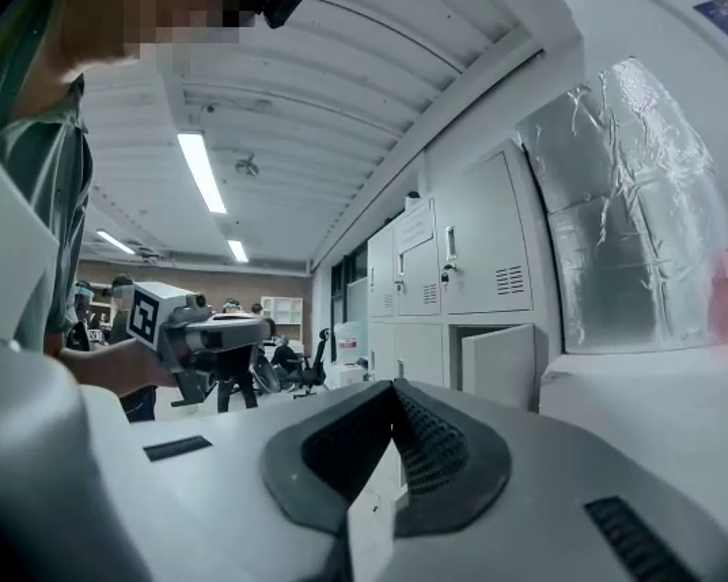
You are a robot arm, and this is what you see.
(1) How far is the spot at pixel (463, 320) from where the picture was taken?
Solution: 0.53 meters
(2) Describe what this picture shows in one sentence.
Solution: A wide-angle view from a gripper shows a room with pale metal lockers and a shiny silver-wrapped object on the right, a person holding a handheld device on the left, and more people in the background under ceiling lights.
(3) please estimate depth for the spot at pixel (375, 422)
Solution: 0.09 meters
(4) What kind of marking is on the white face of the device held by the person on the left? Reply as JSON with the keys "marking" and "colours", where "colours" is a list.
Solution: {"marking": "square block-pattern marker", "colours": ["black", "white"]}
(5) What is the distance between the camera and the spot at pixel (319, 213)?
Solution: 2.94 meters
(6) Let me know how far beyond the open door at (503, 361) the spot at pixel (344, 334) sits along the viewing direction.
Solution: 1.99 meters
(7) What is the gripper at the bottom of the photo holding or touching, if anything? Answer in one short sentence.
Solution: The gripper isn't holding any object; its two fingertips are just meeting each other.
